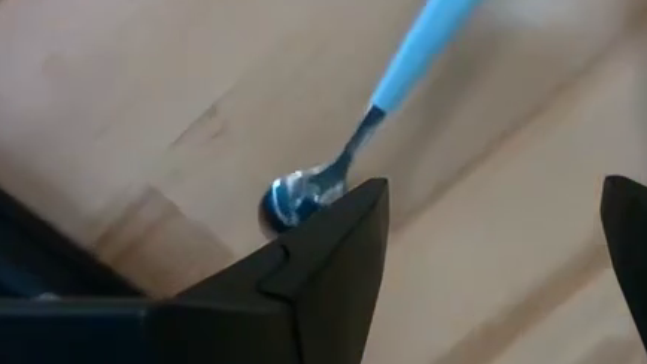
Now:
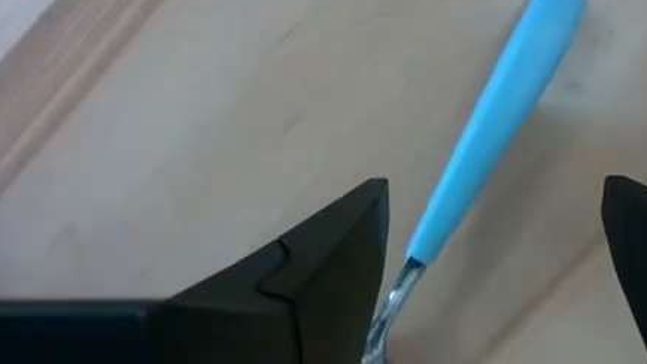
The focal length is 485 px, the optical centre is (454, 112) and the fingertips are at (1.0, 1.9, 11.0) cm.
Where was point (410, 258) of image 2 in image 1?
[373, 107]
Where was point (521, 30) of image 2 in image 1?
out of view
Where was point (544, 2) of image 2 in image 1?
out of view
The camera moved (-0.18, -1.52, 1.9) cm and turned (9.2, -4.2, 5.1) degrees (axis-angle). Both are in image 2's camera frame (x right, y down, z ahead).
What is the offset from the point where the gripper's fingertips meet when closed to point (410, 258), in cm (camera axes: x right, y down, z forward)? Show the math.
In image 1: (373, 107)
Lens distortion: small
Without the rotation = (373, 107) rotated by (-9.2, 4.2, -5.1) degrees = (412, 191)
Shift in y = 191 − 258 = -67 px
Pixels from centre = 191 − 112 = 79 px
Depth = (focal length × move down − pixels from centre × move ahead) ÷ shift = (485 × (-1.52) − 79 × 1.9) ÷ (-67) = (-737.2 − 150.1) ÷ (-67) = -887.3 ÷ (-67) = 13.2 cm
Right of the camera = (x − centre x) × depth ÷ focal length = (410 − 454) × 13.2 ÷ 485 = -1.2 cm
Down from the camera = (y − centre y) × depth ÷ focal length = (258 − 112) × 13.2 ÷ 485 = 4.0 cm
From the fingertips = (right, down, depth) − fingertips = (-1.2, 4.0, 13.2) − (1.0, 1.9, 11.0) = (-2.2, 2.1, 2.2) cm
Between the fingers? no
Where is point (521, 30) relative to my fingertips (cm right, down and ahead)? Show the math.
In image 1: out of view, so can't triangulate
Estimated depth ≈ 13.4 cm
Right of the camera = (x − centre x) × depth ÷ focal length = (521 − 454) × 13.4 ÷ 485 = 1.9 cm
Down from the camera = (y − centre y) × depth ÷ focal length = (30 − 112) × 13.4 ÷ 485 = -2.3 cm
From the fingertips = (right, down, depth) − fingertips = (1.9, -2.3, 13.4) − (1.0, 1.9, 11.0) = (0.9, -4.2, 2.4) cm
Between the fingers? no
